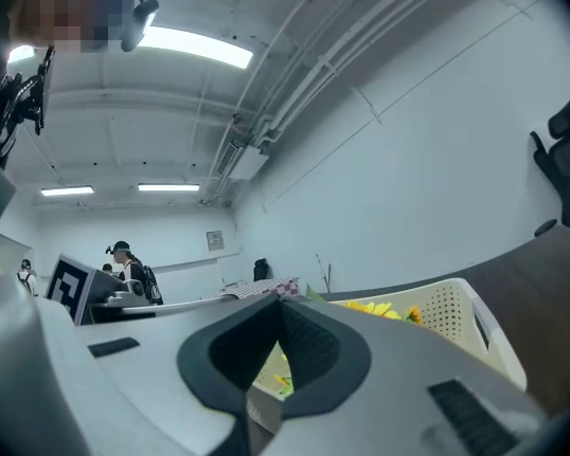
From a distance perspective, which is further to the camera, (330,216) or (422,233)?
(330,216)

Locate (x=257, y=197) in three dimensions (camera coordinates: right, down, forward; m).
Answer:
(-0.590, -0.670, 3.407)

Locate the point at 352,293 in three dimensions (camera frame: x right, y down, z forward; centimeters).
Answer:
(32.0, 31.6, 71.5)

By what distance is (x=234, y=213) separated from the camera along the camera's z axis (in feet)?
14.650

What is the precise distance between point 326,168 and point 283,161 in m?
0.945

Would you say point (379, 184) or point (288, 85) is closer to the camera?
point (379, 184)

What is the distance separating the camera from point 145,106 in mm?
1383

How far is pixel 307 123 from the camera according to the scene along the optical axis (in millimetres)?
2105

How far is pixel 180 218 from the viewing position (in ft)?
11.980

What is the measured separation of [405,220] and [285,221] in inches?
72.44

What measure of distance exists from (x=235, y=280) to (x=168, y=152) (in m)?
3.466

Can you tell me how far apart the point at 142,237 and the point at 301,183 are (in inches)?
147.36

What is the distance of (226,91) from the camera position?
5.883 feet

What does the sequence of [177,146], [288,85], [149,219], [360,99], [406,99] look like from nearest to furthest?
1. [406,99]
2. [360,99]
3. [288,85]
4. [177,146]
5. [149,219]

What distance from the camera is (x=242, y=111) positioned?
2113 millimetres

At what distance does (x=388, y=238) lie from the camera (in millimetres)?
1527

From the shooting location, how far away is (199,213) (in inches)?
157.63

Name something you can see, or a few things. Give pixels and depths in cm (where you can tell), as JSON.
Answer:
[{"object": "person", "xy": [134, 270]}, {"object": "basket", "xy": [459, 313]}, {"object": "flowers", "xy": [378, 310], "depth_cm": 20.7}]
